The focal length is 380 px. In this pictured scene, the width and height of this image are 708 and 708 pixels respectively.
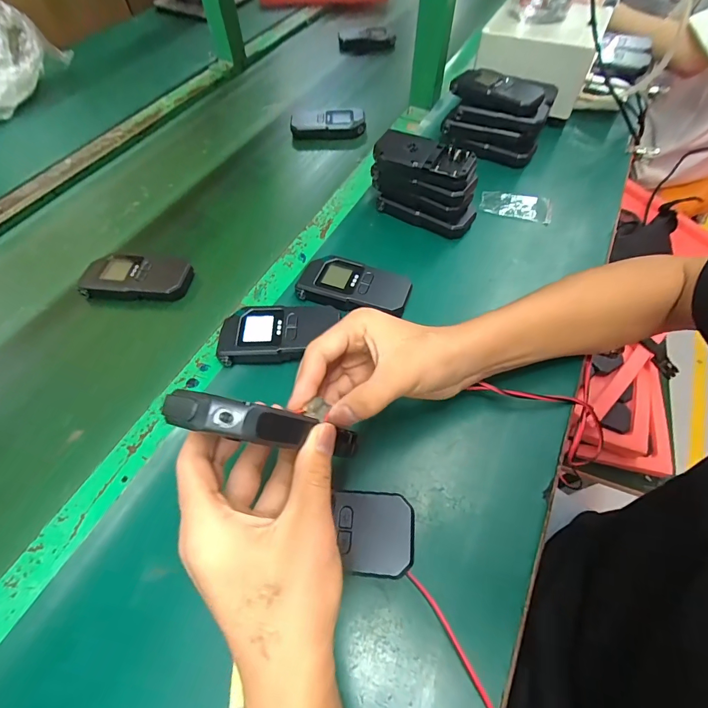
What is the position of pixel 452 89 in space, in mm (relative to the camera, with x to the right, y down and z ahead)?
(137, -368, 530)

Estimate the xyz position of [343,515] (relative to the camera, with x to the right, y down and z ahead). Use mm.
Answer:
(-7, 116, 275)

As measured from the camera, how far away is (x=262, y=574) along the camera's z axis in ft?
0.599

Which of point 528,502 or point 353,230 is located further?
point 353,230

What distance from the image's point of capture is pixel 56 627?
26.7 centimetres

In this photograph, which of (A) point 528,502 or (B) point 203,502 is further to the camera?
(A) point 528,502

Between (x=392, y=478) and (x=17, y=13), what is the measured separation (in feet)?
2.972

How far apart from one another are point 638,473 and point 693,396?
15.3 centimetres

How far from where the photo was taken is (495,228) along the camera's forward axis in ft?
1.537

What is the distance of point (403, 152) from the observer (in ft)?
1.405

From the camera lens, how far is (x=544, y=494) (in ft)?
1.006

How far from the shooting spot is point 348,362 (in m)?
0.311

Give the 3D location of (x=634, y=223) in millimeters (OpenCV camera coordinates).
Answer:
(518, -240, 705)

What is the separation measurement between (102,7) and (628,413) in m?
1.313

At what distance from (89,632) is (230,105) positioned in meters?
0.752

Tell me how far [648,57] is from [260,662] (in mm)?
979

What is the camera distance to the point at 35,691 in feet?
0.819

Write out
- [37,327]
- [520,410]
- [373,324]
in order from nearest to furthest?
[373,324] → [520,410] → [37,327]

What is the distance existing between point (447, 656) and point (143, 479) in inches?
10.50

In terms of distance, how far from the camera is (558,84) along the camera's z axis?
1.757 feet

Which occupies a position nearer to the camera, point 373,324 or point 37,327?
point 373,324

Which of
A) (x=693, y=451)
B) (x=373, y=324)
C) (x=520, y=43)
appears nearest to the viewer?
(x=373, y=324)

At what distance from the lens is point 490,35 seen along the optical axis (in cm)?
53.9
